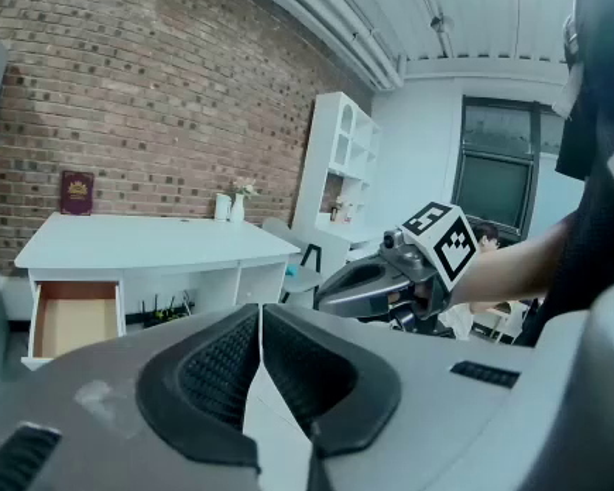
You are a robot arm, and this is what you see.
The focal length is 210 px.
Seen from the camera, the drawer near x=75, y=318 lies at a depth of 19.0 in.
The distance of the drawer near x=75, y=318 from the spot at pixel x=157, y=281 is about 24.6 in.
The depth of the spot at pixel x=354, y=83 is 83.6 in.
